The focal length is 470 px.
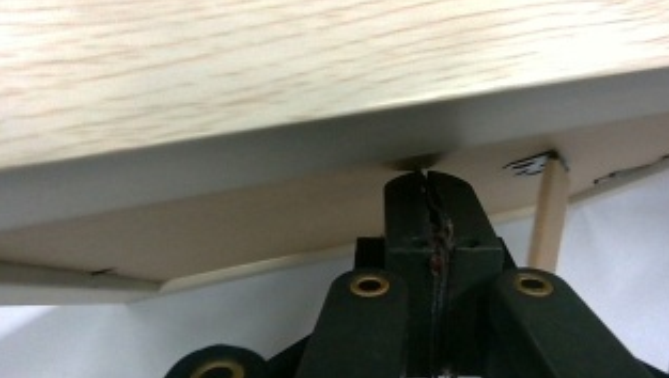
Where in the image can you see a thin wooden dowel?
(550, 221)

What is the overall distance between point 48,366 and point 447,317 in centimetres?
21.1

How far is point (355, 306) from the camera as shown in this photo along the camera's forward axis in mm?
68

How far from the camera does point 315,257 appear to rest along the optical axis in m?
0.247

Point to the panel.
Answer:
(355, 69)

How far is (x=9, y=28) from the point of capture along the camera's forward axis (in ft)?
0.220

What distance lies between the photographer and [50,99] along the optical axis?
0.213ft

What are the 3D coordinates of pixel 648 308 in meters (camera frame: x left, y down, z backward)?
(-0.162, 0.062, -0.222)

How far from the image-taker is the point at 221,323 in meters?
0.228

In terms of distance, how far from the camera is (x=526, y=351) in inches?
2.34

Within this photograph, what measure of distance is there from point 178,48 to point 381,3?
31mm

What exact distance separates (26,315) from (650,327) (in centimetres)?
30.5

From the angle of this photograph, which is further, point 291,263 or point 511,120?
point 291,263

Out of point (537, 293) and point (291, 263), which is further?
point (291, 263)

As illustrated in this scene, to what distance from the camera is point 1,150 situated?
0.207 feet

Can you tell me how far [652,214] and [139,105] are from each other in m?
0.288

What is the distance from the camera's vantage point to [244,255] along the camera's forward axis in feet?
0.712

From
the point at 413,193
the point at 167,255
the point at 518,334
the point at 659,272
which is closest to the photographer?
the point at 518,334

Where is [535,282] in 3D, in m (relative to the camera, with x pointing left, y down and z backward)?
(-0.032, 0.015, -0.071)
